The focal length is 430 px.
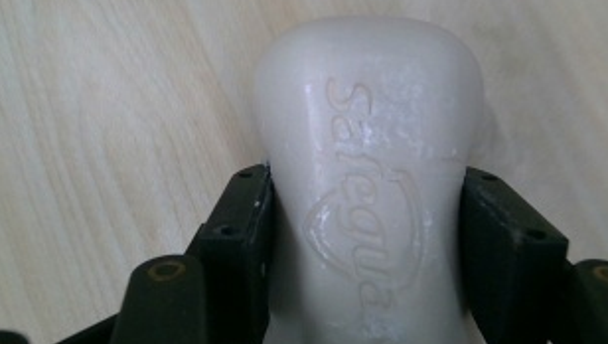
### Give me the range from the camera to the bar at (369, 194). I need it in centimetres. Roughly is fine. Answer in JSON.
{"value_cm": 7}

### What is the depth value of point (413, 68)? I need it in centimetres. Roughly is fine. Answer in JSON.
{"value_cm": 7}

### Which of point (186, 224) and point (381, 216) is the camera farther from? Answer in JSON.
{"value": "point (186, 224)"}

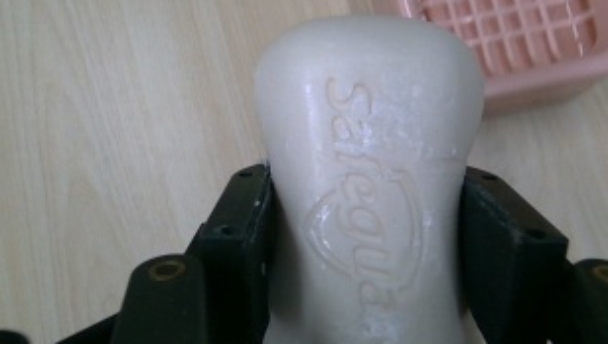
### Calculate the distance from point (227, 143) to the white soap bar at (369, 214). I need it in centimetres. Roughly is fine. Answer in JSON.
{"value_cm": 12}

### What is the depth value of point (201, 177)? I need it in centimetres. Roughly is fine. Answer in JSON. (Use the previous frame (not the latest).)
{"value_cm": 13}

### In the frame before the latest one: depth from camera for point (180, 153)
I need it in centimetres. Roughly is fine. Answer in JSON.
{"value_cm": 13}

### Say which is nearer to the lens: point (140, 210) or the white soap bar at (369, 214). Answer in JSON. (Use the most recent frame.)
{"value": "white soap bar at (369, 214)"}

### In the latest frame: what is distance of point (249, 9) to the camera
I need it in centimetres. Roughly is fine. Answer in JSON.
{"value_cm": 19}

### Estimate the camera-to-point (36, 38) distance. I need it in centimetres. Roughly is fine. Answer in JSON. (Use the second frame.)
{"value_cm": 19}

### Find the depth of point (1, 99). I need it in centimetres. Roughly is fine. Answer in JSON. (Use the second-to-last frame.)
{"value_cm": 13}

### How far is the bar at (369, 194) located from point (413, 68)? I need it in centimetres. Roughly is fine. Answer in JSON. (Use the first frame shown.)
{"value_cm": 2}

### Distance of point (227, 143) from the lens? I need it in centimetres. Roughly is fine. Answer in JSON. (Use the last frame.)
{"value_cm": 18}

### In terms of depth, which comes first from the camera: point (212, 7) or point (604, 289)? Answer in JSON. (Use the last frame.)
{"value": "point (604, 289)"}

